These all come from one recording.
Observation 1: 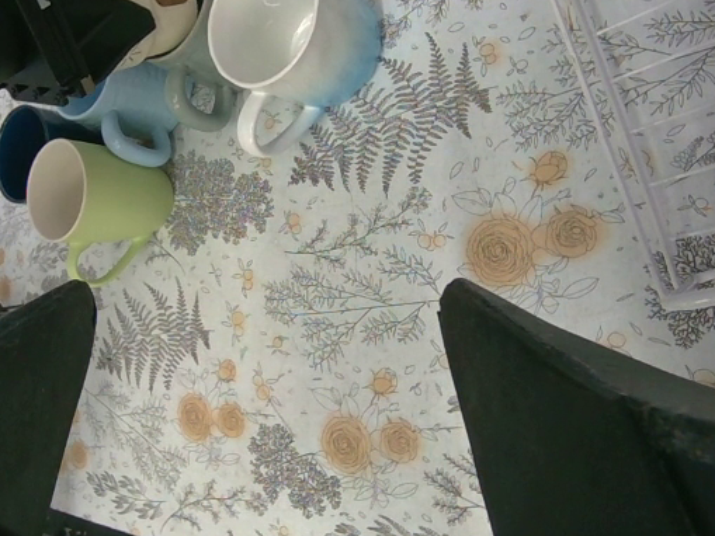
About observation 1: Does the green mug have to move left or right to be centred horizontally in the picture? right
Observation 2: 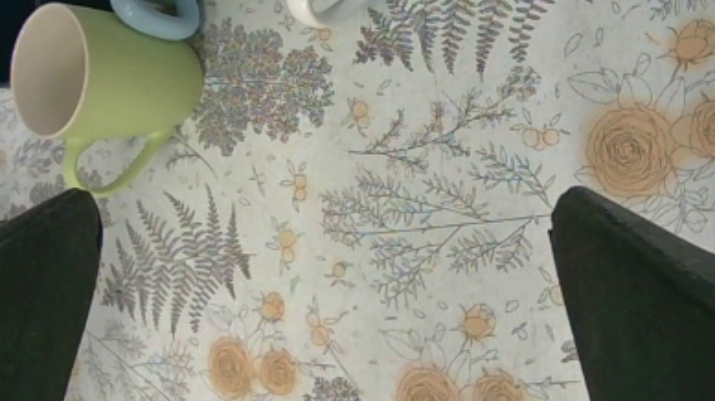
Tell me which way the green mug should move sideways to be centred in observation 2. right
